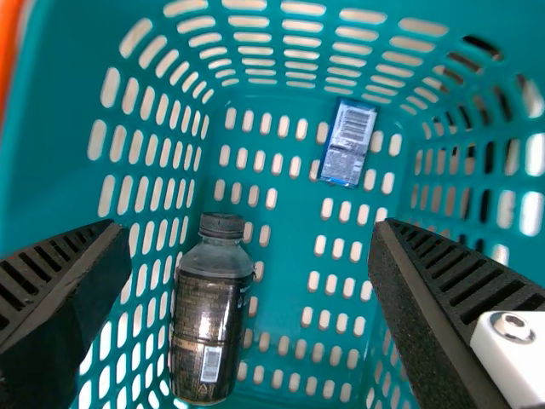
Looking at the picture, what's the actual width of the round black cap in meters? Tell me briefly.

0.020m wide.

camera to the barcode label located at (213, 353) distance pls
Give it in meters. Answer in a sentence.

Its depth is about 0.279m.

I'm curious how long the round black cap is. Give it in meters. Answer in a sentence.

My estimate is 0.039m.

